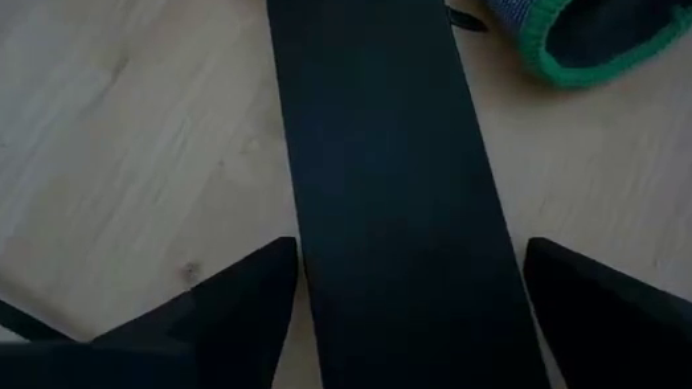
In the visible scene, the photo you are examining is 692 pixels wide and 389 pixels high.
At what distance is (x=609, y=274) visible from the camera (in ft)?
0.251

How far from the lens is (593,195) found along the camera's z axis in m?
0.123

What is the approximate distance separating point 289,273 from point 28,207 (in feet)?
0.299

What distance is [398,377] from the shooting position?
0.108m

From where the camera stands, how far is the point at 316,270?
0.117 metres

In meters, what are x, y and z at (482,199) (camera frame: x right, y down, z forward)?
(0.038, 0.001, 0.119)

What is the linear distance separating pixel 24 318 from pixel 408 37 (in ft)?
0.456

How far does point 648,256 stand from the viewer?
0.386ft

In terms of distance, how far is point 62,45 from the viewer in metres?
0.148

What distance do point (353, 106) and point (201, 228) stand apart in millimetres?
58

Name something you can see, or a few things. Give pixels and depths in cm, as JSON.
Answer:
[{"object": "green cuff", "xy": [605, 7], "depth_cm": 11.3}]

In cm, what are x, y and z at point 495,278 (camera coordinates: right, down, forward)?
(4.0, 2.2, 11.2)

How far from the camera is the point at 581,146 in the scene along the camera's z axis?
12.6 cm

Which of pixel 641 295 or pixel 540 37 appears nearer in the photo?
pixel 641 295

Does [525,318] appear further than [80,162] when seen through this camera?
No

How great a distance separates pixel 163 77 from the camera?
14.2cm

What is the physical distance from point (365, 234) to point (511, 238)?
0.139 feet

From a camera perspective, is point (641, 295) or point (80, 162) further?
point (80, 162)
